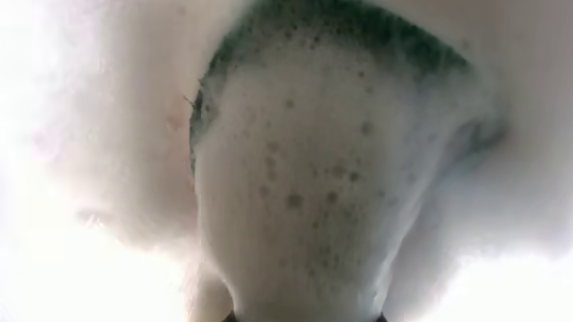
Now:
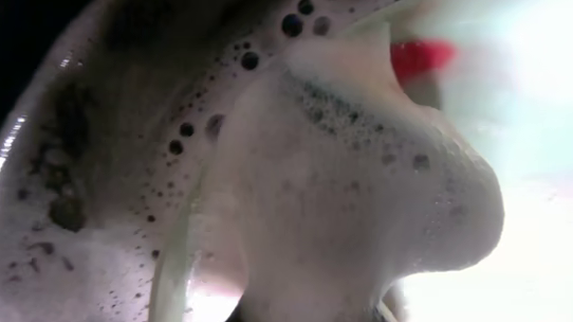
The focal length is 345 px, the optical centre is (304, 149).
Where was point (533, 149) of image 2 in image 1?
out of view
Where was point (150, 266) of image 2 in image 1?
out of view
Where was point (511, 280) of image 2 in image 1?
out of view
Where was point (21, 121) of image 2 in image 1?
out of view
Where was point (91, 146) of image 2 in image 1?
out of view
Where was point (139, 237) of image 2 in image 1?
out of view
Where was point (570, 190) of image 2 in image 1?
out of view
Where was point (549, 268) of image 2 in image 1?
out of view
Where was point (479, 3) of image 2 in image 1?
out of view
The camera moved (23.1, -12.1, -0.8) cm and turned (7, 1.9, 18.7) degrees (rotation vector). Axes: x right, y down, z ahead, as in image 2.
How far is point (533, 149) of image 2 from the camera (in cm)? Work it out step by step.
In image 1: out of view, so can't triangulate
Depth ≈ 11.5 cm
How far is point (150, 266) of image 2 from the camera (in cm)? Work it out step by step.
In image 1: out of view, so can't triangulate
Depth ≈ 10.0 cm
